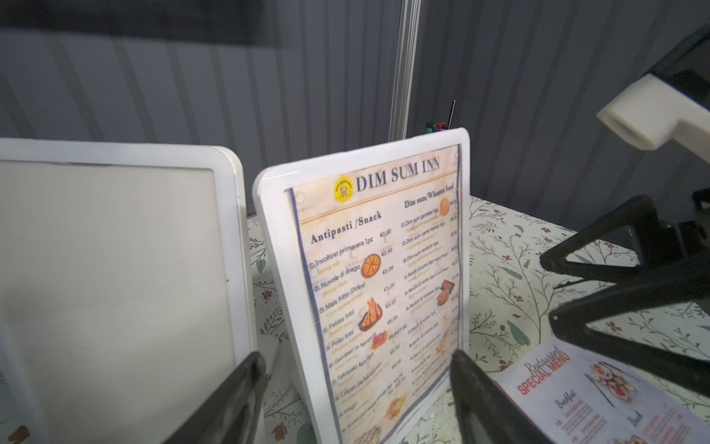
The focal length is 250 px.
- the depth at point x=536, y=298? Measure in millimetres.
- 340 millimetres
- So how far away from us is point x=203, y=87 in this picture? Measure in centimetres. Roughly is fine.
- 39 centimetres
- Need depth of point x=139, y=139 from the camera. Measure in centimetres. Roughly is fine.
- 36 centimetres
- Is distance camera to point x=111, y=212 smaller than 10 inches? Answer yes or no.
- yes
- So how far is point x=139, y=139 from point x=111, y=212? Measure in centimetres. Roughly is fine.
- 31 centimetres
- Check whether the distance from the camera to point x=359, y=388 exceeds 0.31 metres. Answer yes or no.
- no
